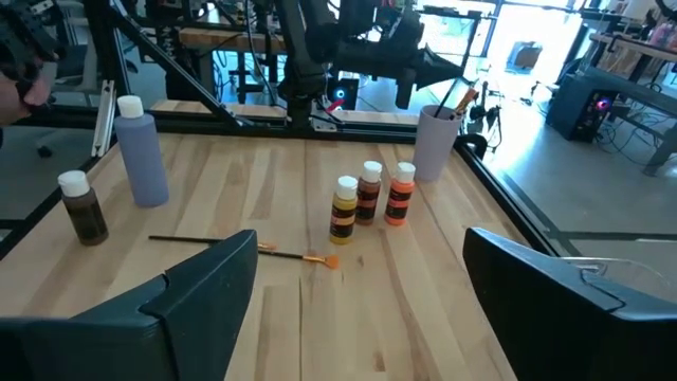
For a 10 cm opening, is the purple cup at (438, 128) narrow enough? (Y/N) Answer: Y
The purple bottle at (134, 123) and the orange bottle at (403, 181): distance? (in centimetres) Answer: Roughly 38 cm in a straight line.
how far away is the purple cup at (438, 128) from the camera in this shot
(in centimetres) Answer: Somewhere near 61 cm.
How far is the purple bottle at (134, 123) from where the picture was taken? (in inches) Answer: Approximately 18 in.
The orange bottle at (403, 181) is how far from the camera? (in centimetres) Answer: Somewhere near 50 cm.
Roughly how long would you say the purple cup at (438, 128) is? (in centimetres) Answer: Maybe 14 cm.
